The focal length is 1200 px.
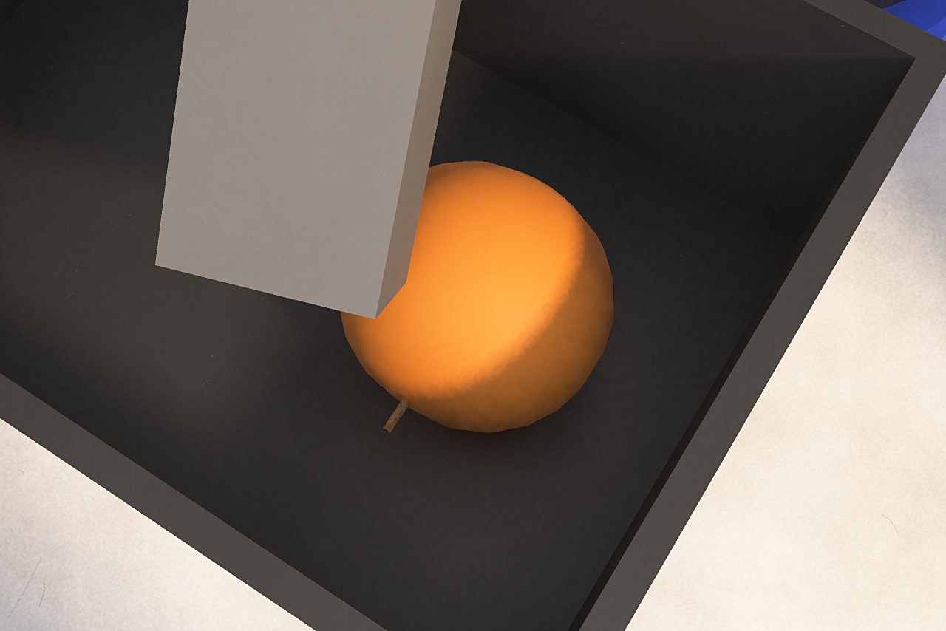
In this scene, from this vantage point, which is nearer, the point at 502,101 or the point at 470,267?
the point at 470,267

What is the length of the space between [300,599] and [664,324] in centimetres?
18.3

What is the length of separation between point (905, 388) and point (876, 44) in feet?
0.447

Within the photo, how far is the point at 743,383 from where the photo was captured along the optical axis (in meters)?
0.268

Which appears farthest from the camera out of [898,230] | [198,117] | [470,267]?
[898,230]

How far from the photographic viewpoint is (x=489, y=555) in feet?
1.222

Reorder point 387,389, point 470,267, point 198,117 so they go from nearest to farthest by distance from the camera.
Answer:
point 198,117 → point 470,267 → point 387,389

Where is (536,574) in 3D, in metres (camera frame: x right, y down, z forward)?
(0.020, 0.080, 0.370)

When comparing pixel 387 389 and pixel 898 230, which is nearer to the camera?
pixel 387 389

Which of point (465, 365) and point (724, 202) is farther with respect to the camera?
point (724, 202)

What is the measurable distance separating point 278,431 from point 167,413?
3.7 cm

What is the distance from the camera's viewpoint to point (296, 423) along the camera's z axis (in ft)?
1.269

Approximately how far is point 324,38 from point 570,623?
0.194 m

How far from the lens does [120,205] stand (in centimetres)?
41.2

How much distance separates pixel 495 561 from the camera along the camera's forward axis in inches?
14.64

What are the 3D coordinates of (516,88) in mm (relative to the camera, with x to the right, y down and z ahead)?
(16, -81, 426)

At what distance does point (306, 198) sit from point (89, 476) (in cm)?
8.0

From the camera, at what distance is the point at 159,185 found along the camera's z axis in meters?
0.415

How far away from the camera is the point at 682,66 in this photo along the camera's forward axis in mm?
356

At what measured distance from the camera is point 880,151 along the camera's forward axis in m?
0.287

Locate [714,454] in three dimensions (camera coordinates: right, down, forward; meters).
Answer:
(0.053, 0.031, 0.263)

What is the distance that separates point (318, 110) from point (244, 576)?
0.346ft

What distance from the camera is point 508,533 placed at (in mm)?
374
